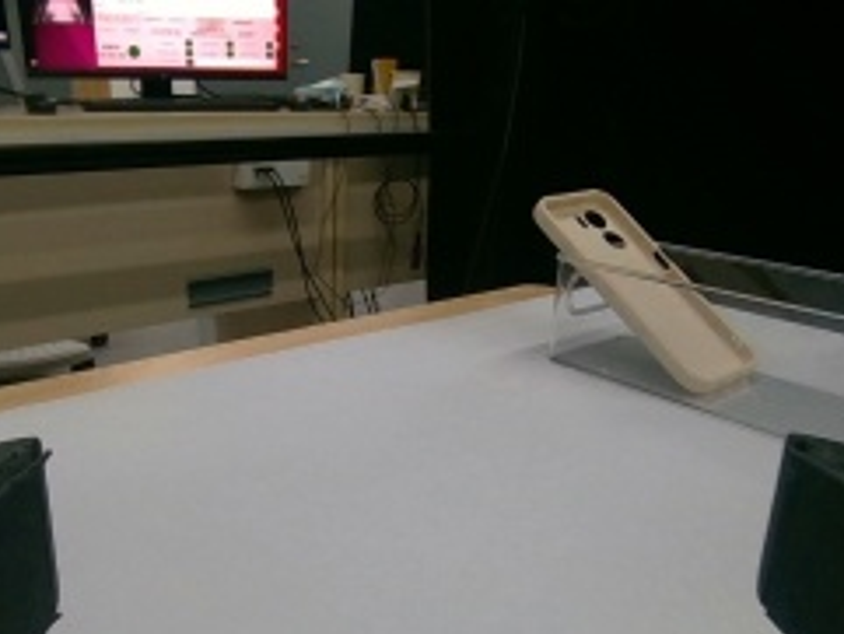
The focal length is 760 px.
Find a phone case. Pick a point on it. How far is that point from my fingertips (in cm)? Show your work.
Where the fingertips would meet: at (388, 471), depth ~ 11.4 cm
Phone case: at (639, 288), depth ~ 46.7 cm
Forward = object depth - fingertip depth = 46.7 - 11.4 = 35.3 cm
Right of the fingertips ~ 18.5 cm
Down from the fingertips ~ -8.9 cm
Straight-line distance = sqrt(forward**2 + right**2 + down**2) = sqrt(35.3**2 + 18.5**2 + (-8.9)**2) = 40.8 cm
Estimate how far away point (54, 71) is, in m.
1.680
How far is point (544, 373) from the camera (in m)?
0.503
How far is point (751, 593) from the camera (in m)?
0.282
